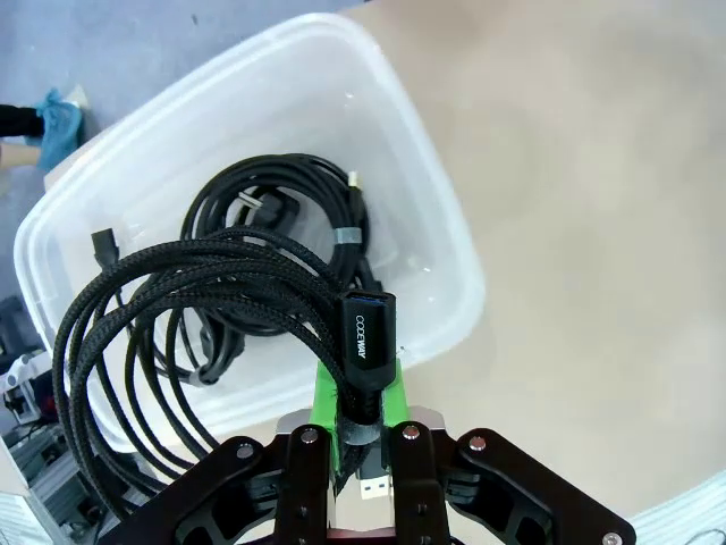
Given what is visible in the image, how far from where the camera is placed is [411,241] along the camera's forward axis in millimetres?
324

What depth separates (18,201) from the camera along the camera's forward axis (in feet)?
4.435

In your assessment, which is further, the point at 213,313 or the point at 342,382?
the point at 213,313

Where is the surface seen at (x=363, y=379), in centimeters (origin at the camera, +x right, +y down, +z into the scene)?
(0.1, 3.2, 12.8)

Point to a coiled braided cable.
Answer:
(169, 329)

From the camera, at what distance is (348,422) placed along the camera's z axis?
0.138 m

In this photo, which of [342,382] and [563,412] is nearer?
[342,382]

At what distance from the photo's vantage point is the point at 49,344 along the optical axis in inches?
10.70

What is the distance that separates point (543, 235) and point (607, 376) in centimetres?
15.2

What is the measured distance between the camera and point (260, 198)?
29.7 cm

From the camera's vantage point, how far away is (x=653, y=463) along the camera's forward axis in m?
0.345

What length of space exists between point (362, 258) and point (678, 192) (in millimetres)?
298

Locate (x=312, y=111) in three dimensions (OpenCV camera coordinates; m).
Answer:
(-0.039, -0.133, 0.306)

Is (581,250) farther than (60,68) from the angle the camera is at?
No

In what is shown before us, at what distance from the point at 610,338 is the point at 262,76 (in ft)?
1.176

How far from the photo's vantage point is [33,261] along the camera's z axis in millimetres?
271

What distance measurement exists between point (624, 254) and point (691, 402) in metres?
0.198

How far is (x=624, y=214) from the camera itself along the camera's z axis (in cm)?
30.4
